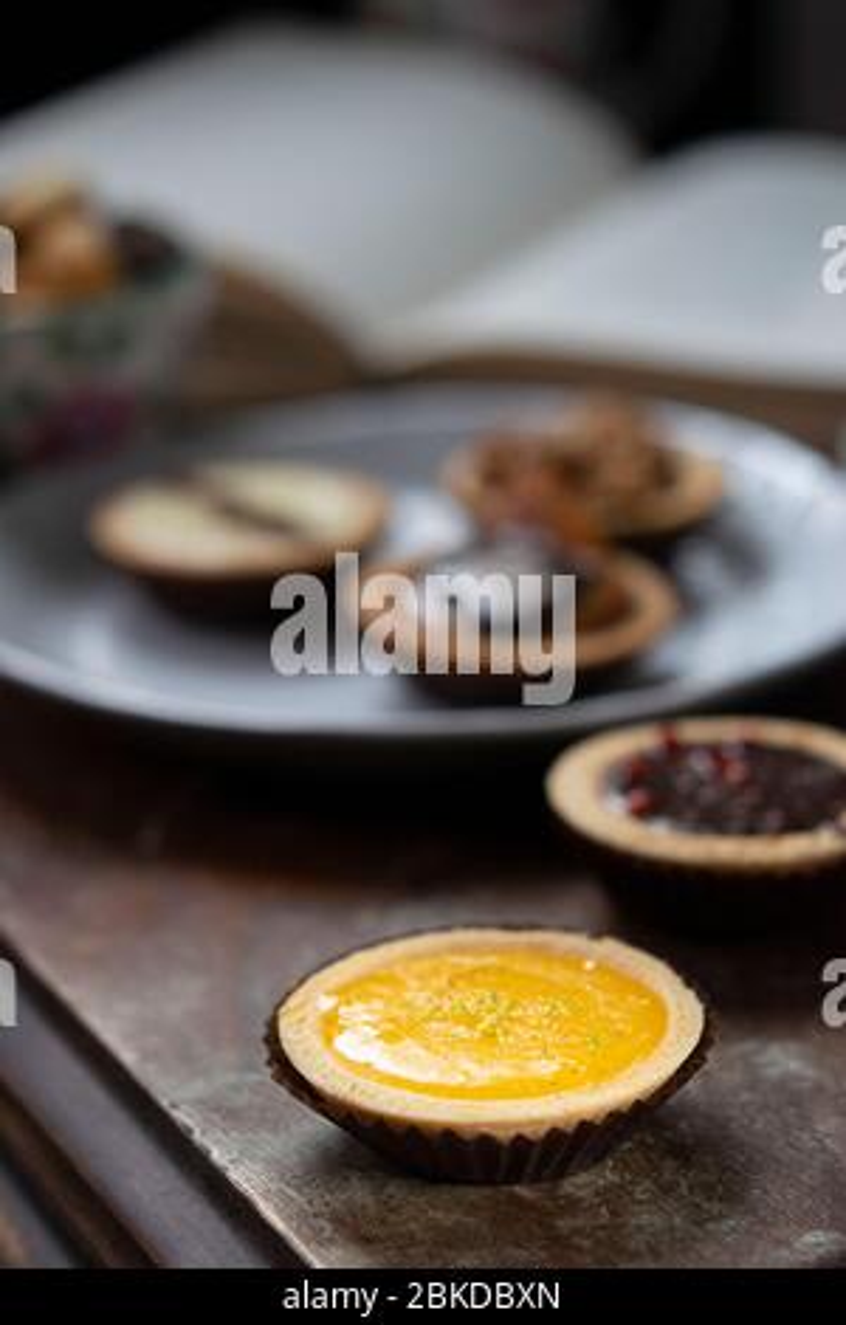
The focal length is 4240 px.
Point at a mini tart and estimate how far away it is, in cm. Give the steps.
Location: (489, 1047)
Edge pixels: (269, 1052), (703, 1041)
Size in the image = √((703 - 269)² + (1052 - 1041)²) = 434 px
True size ≈ 7.0 cm
Distance from the camera = focal length × true size / size in the image = 4240 × 7.0 / 434 = 68.4 cm
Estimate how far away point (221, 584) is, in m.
0.915
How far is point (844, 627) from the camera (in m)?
0.862
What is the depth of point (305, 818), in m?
0.841
